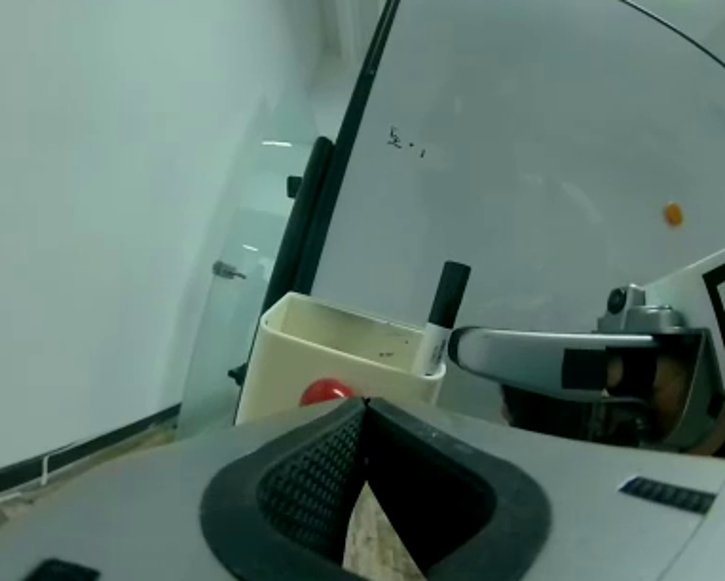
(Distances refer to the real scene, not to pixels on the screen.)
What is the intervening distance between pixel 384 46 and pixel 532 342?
39.2cm

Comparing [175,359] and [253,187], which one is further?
[253,187]

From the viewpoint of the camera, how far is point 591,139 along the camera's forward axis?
0.271 meters

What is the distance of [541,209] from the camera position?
0.266 meters

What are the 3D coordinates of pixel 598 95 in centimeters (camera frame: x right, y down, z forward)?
(33.3, -26.4, 27.6)

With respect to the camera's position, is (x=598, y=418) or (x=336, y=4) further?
(x=336, y=4)

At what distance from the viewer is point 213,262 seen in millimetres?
1684

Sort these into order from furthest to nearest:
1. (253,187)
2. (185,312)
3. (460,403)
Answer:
(253,187) > (185,312) > (460,403)

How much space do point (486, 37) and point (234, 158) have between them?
1.764 meters

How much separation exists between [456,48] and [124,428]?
204.6 centimetres

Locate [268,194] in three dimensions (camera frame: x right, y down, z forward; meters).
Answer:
(-0.695, -0.699, 1.973)

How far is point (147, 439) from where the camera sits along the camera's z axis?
4.785 feet

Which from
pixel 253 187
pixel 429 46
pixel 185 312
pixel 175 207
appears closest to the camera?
pixel 429 46

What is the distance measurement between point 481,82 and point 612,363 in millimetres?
345

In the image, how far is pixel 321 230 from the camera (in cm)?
27.5

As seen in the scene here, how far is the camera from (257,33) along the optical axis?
144.7cm

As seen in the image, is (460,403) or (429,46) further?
(429,46)

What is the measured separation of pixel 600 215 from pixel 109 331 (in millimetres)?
1680

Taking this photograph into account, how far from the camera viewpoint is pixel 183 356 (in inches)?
63.59

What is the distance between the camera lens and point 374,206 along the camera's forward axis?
0.909 feet

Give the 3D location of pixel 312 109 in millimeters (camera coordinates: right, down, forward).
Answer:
(-494, -1751, 2429)

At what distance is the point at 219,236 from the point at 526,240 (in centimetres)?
182.8

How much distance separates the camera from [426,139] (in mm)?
282
